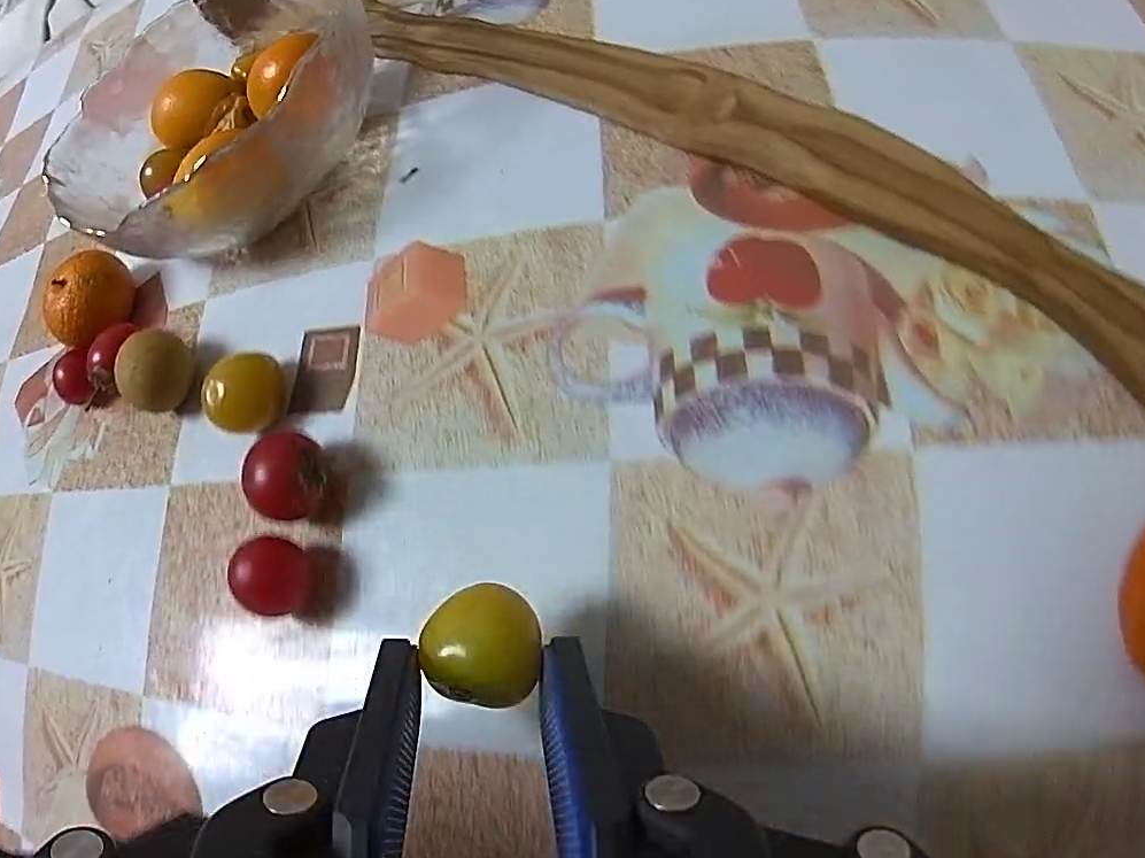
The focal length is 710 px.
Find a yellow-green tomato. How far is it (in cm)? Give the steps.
Pixel: (482, 641)
Opposite edges: (419, 645), (541, 645)
Span in pixels = 541 - 419 = 122 px
Real span: about 2.1 cm
Distance from the camera = focal length * real span / span in pixels = 710 * 2.1 / 122 = 12.2 cm
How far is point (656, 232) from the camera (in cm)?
16.1
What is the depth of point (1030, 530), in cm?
11.1
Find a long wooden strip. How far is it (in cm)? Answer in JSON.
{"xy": [879, 179], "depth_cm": 13.2}
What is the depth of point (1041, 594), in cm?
10.7
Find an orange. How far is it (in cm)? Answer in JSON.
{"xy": [87, 299], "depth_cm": 21.1}
